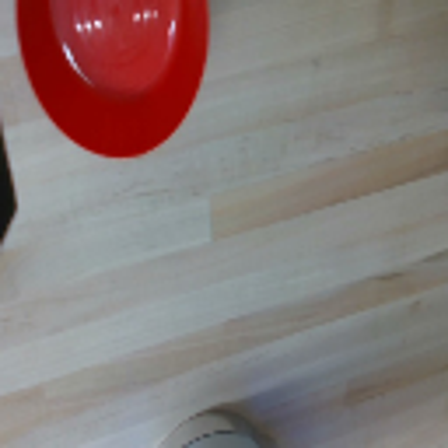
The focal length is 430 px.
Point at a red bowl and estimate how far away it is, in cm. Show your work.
Location: (113, 71)
Edge pixels: (29, 78), (201, 78)
Size in pixels = 201 - 29 = 172 px
Real size ≈ 10.9 cm
Depth = focal length × real size / size in pixels = 430 × 10.9 / 172 = 27.2 cm
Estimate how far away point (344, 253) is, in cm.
40.5
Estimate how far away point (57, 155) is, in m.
0.313
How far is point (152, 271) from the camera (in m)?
0.364
